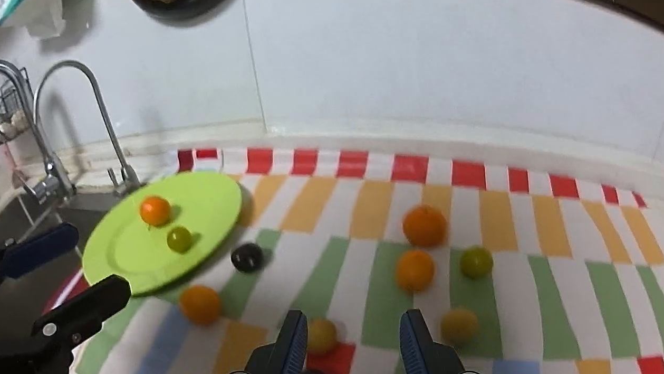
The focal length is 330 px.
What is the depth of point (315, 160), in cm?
42.8
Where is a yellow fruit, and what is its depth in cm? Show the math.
Location: (321, 334)
Opposite edges: (323, 317), (323, 355)
Size in pixels = 355 - 317 = 38 px
Physical size ≈ 2.7 cm
Distance = focal length × physical size / size in pixels = 330 × 2.7 / 38 = 23.4 cm
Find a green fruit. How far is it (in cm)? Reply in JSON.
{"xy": [179, 239], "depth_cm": 30.1}
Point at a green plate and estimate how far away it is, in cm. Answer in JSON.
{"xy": [212, 206], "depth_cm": 36.6}
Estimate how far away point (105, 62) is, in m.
0.389
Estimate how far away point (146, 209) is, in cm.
32.9
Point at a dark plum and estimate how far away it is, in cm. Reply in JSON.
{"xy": [246, 258], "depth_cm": 28.2}
